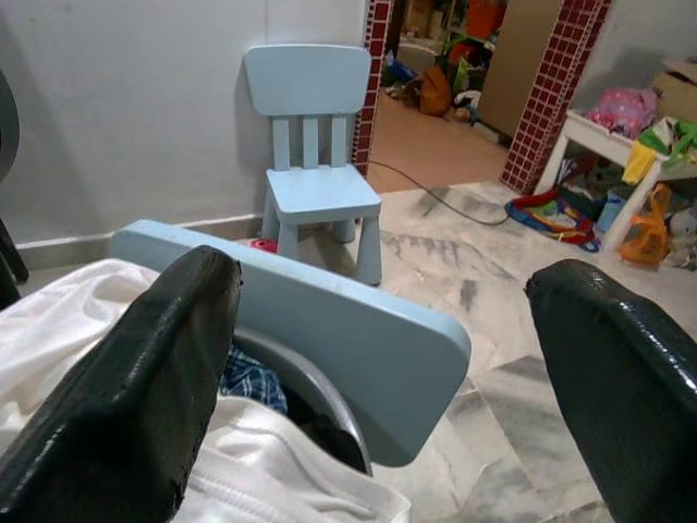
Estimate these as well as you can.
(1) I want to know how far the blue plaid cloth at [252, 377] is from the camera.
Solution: Roughly 0.341 metres from the viewpoint.
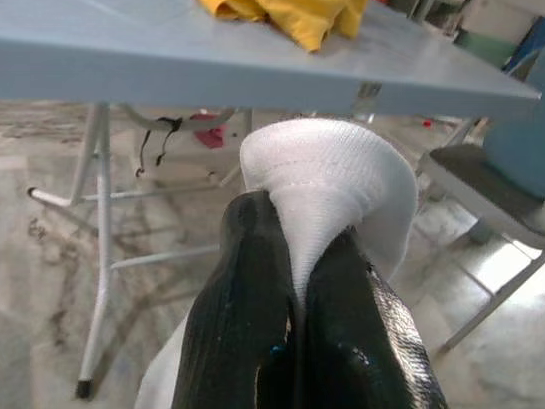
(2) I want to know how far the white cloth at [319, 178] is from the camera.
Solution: Roughly 0.076 metres from the viewpoint.
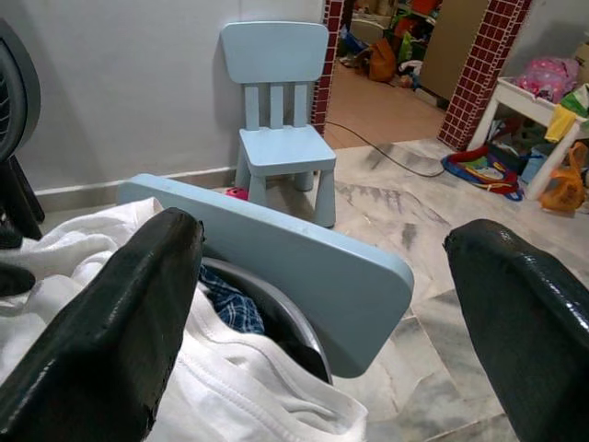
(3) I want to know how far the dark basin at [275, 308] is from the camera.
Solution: Roughly 0.379 metres from the viewpoint.
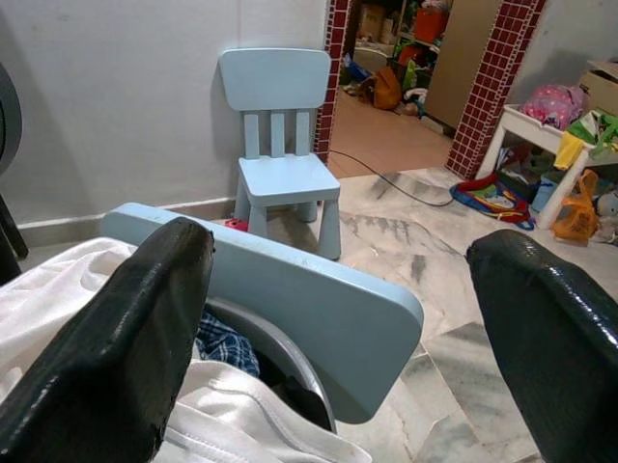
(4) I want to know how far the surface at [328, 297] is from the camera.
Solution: Roughly 0.366 metres from the viewpoint.
